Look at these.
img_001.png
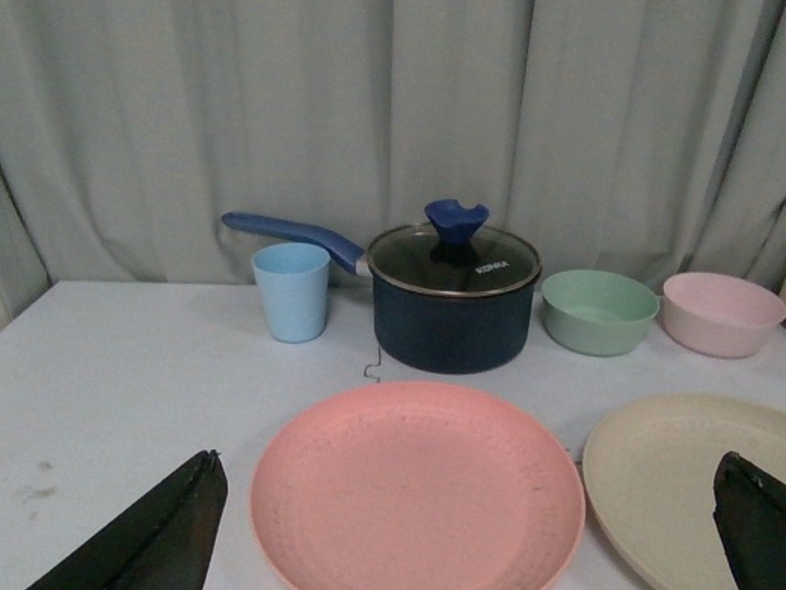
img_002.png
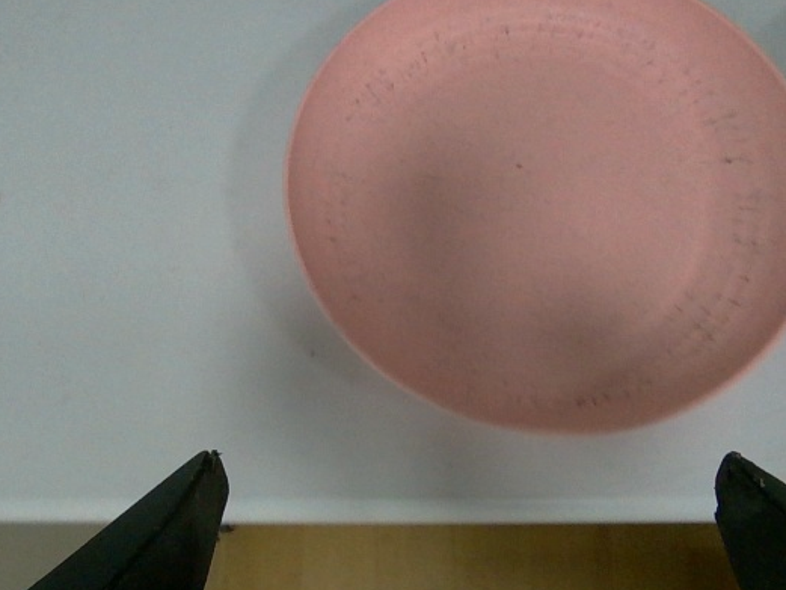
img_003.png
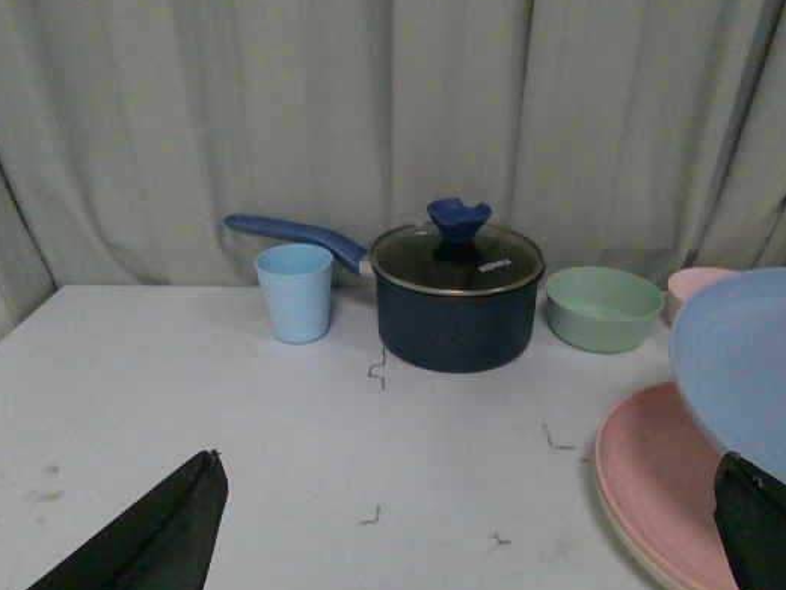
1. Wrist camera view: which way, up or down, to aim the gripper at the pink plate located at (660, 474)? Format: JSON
{"value": "down"}
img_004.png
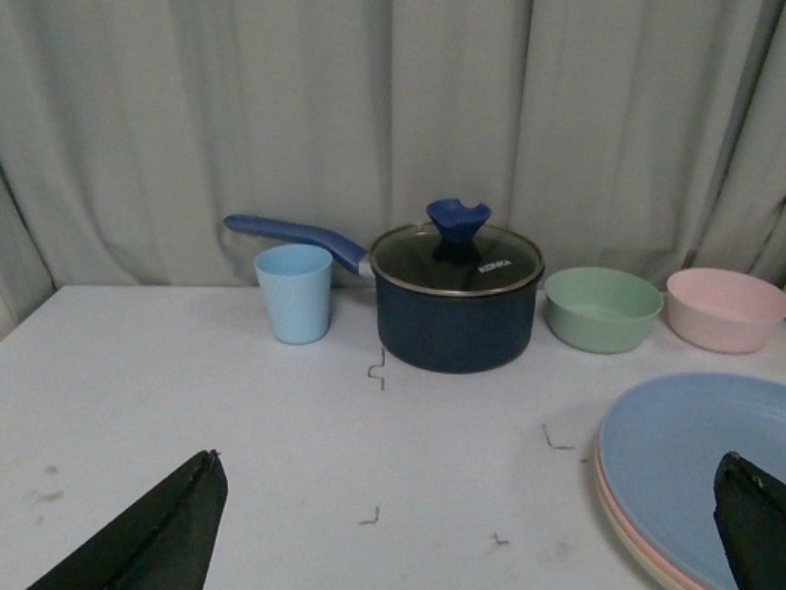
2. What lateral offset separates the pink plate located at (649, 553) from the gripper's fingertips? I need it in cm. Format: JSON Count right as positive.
{"right_cm": 14}
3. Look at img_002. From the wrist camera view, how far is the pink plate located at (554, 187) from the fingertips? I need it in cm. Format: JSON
{"value_cm": 21}
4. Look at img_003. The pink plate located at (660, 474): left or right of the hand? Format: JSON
{"value": "right"}
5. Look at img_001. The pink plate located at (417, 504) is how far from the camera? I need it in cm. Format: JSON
{"value_cm": 43}
